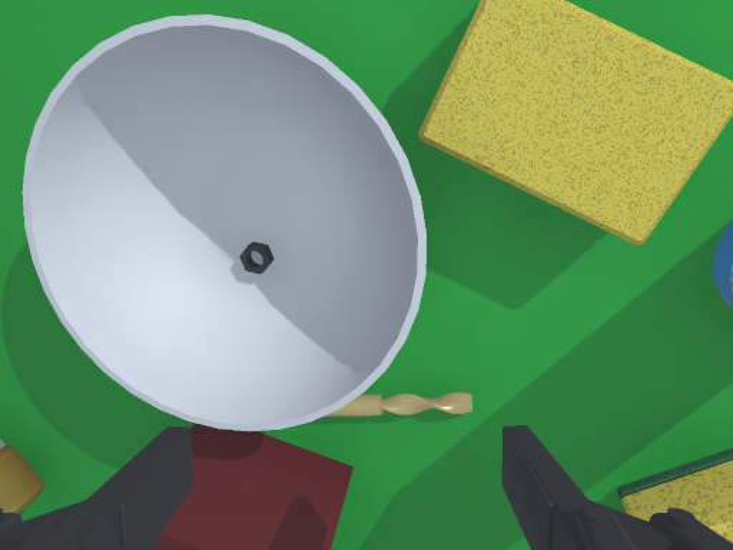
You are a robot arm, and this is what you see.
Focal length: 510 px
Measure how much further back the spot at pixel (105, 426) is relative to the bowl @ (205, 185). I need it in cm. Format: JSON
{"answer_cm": 6.0}
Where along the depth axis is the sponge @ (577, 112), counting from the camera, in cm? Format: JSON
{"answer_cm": 17.5}
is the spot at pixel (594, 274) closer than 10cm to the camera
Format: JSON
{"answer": false}
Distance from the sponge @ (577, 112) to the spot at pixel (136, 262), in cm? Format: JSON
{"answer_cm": 19.3}
